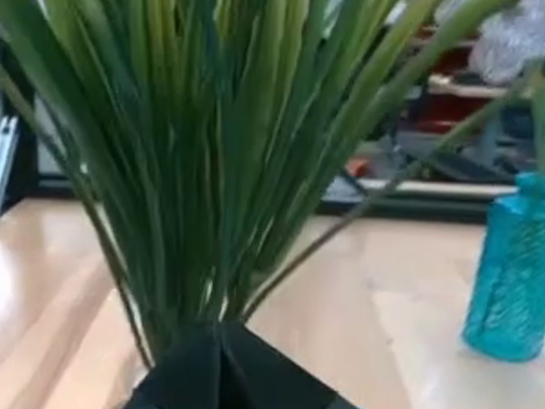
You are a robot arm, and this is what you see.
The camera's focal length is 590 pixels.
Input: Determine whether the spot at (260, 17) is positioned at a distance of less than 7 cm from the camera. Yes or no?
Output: no
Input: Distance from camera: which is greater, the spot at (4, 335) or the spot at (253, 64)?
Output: spot at (4, 335)
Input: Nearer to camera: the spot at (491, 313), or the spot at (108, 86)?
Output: spot at (108, 86)
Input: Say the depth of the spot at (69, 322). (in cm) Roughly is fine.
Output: 46
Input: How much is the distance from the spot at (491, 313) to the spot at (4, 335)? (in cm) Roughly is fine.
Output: 37
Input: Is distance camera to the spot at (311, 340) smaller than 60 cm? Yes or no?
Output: yes
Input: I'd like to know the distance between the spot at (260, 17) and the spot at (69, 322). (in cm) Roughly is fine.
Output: 39
